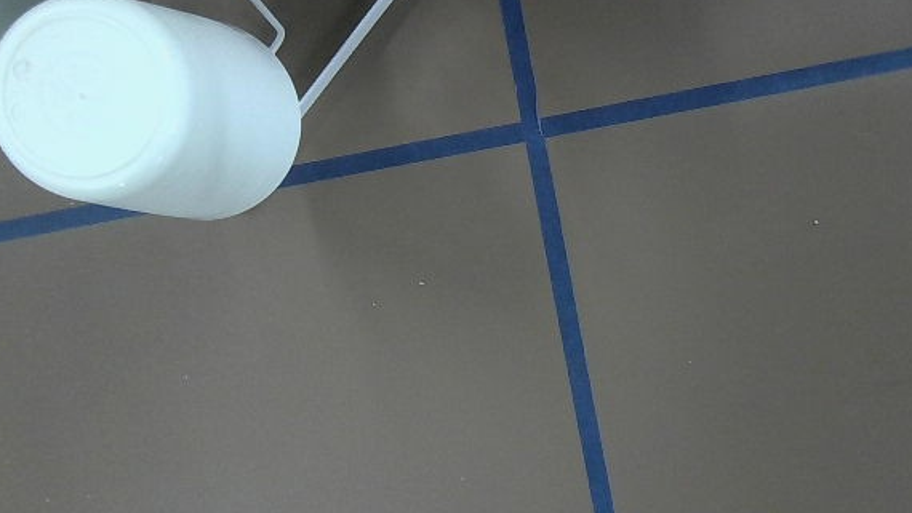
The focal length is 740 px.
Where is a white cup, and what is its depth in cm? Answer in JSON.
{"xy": [128, 104], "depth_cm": 20.2}
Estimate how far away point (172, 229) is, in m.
0.366
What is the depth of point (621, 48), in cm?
35.5
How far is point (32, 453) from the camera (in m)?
0.374
